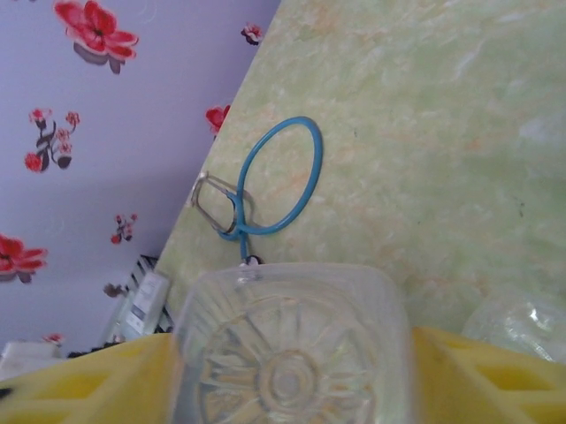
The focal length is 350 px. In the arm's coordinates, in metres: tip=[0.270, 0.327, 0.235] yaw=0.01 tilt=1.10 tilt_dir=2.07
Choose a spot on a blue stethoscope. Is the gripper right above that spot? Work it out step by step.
Blue stethoscope: pixel (274, 177)
Where the gripper would land: (511, 367)
Error right in the picture ≈ -0.216 m
Error up in the picture ≈ 0.251 m
Picture right, in the arm's axes = (cos(yaw), sin(yaw)) = (cos(0.01), sin(0.01)) = (1.000, 0.010)
Picture up, in the arm's axes = (-sin(yaw), cos(yaw)) = (-0.010, 1.000)
Move = error right × picture right + error up × picture up = -0.216 × (1.000, 0.010) + 0.251 × (-0.010, 1.000) = (-0.219, 0.249) m
New position = tip + move = (0.270, 0.327) + (-0.219, 0.249) = (0.051, 0.576) m
Length of the move = √((-0.219)² + 0.249²) = 0.332 m
Lined up (within 0.02 m)? 0.332 ≥ 0.02, so no
